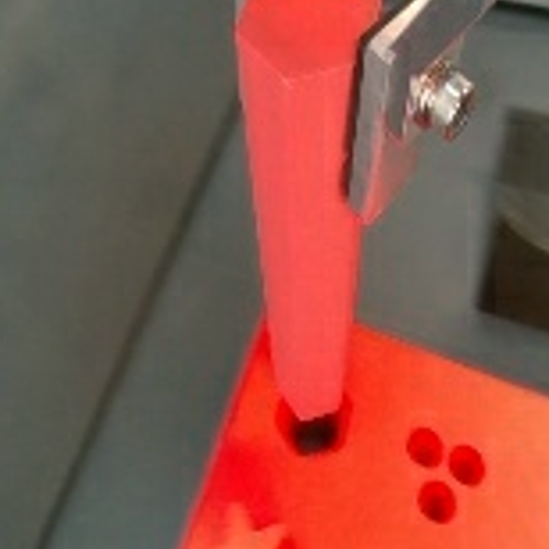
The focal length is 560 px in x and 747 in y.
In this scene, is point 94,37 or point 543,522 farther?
point 94,37

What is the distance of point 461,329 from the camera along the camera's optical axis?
13.86 inches

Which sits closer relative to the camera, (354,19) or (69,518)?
(354,19)

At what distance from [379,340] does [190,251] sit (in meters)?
0.16

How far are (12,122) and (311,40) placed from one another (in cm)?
27.6

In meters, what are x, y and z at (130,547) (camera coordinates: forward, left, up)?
(0.322, 0.082, -0.116)

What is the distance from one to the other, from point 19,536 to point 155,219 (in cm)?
16.8

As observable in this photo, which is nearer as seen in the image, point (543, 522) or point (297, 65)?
point (297, 65)

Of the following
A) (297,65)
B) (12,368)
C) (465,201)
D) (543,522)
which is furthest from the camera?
(465,201)

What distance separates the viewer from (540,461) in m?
0.27

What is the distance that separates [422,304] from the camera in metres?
0.36

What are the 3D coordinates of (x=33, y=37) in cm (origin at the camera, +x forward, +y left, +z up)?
(35.2, 15.3, 11.3)

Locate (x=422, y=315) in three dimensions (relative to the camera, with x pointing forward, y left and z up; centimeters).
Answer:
(35.9, -9.6, -2.0)

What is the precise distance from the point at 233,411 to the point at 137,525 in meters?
0.09

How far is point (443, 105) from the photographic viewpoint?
108mm

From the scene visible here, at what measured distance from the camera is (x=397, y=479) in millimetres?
270

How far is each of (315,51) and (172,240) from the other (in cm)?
29.8

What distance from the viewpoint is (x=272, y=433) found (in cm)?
28.6

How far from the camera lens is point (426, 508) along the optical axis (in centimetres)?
27.6

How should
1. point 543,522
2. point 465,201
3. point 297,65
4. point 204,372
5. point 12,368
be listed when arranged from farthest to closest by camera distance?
point 465,201 → point 204,372 → point 12,368 → point 543,522 → point 297,65

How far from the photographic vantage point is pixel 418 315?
36.0cm

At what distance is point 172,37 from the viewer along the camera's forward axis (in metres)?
0.42

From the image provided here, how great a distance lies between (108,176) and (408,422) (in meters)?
0.23
